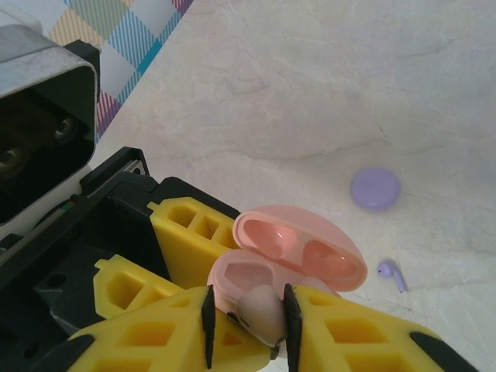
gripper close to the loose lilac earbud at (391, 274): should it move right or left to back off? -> Left
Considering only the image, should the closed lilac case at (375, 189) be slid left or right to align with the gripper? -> Left
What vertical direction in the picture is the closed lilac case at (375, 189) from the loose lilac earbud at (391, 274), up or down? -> Up
